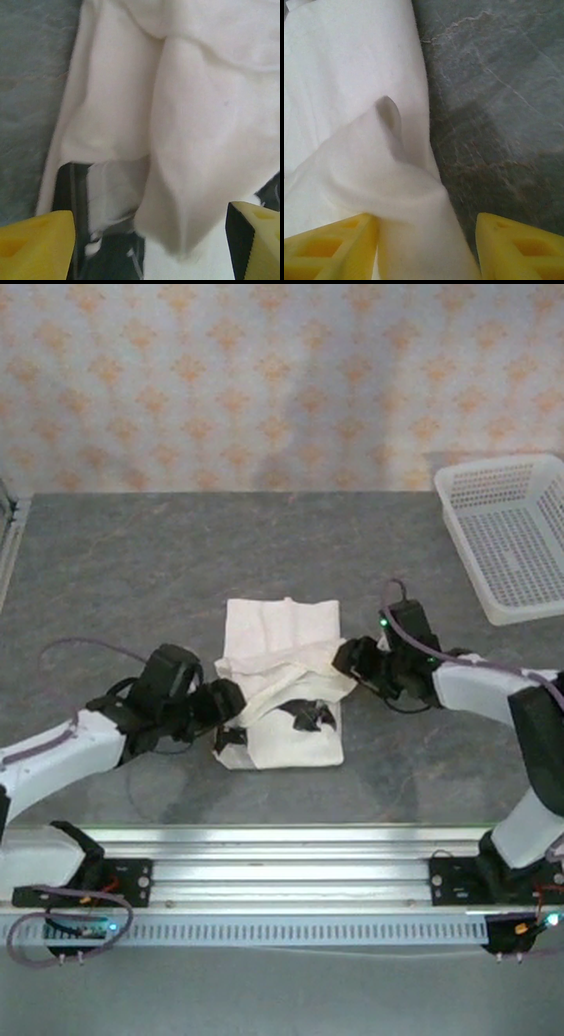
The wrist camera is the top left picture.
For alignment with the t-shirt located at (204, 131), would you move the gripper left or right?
right
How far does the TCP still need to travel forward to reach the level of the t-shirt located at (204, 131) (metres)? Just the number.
0.034
